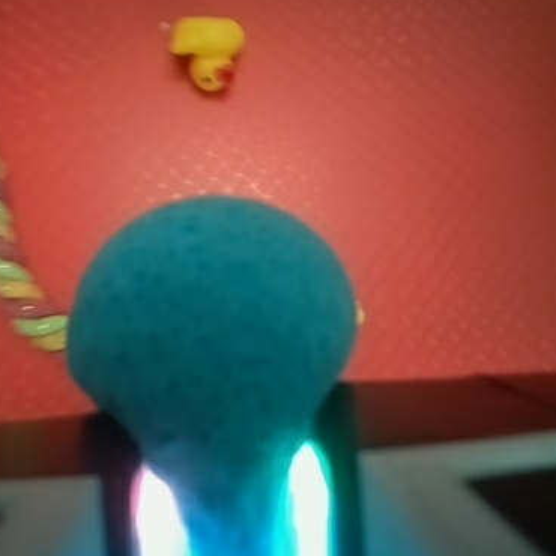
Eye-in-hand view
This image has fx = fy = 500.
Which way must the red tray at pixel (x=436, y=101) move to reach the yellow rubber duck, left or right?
Left
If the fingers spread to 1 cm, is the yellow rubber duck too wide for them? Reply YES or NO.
YES
